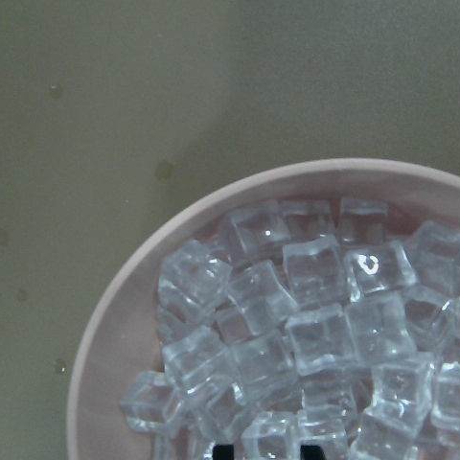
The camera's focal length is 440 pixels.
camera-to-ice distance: 19.1 centimeters
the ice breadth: 2.5 centimeters
